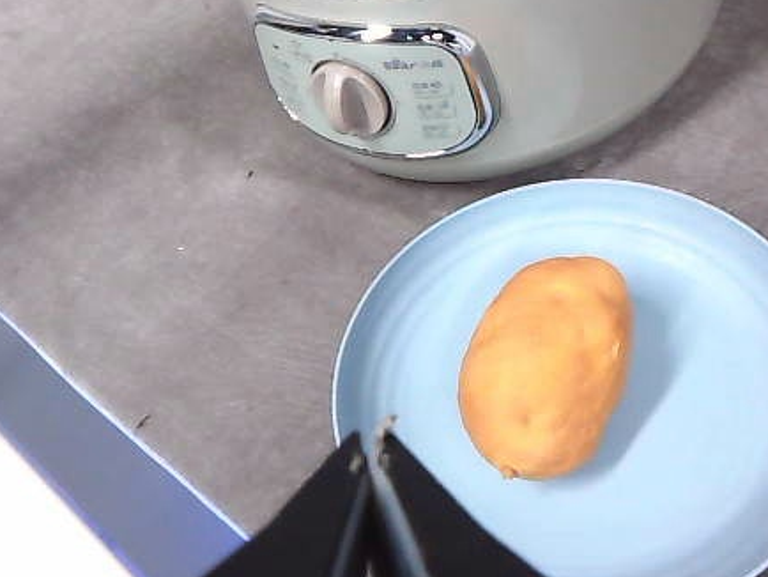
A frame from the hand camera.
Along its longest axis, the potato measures 9.3cm.
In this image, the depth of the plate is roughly 30.8cm.
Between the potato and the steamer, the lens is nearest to the potato.
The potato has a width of 6.1cm.
